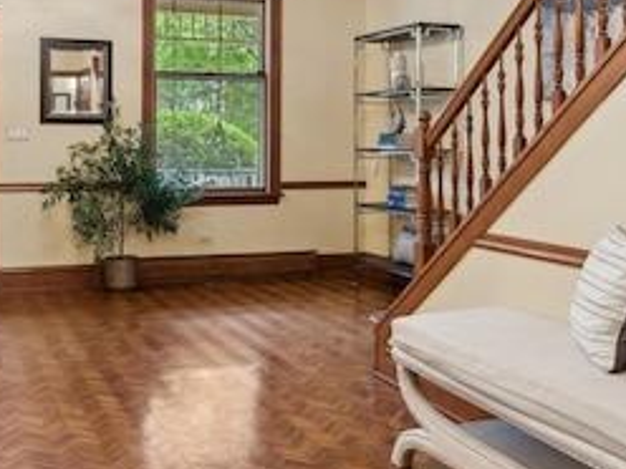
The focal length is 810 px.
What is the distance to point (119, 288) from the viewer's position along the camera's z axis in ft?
20.2

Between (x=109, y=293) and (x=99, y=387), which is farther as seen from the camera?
(x=109, y=293)

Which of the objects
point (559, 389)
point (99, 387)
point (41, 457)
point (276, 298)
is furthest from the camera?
point (276, 298)

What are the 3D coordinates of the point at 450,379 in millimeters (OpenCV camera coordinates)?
(434, 456, 2743)

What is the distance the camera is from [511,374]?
2.46 m

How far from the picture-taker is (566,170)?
311cm

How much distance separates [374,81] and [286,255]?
5.53ft

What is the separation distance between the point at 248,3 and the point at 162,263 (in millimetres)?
2306

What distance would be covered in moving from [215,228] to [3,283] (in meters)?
1.72

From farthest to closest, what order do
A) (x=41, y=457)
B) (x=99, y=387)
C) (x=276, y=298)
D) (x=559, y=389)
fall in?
(x=276, y=298), (x=99, y=387), (x=41, y=457), (x=559, y=389)

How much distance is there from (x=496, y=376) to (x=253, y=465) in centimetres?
102

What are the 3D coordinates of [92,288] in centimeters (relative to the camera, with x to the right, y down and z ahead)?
(-171, 41, 619)

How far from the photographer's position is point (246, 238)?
6812mm

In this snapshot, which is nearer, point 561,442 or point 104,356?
point 561,442

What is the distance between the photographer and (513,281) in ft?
11.0

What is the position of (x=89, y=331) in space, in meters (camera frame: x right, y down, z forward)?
(-1.36, 0.58, 4.91)

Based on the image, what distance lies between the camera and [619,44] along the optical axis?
281 cm

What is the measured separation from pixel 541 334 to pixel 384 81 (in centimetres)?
439

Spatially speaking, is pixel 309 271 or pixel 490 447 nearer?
pixel 490 447

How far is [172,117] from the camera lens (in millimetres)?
6499

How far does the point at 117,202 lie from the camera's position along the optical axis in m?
6.14

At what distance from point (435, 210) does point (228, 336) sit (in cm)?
193

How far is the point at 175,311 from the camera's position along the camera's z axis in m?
5.55
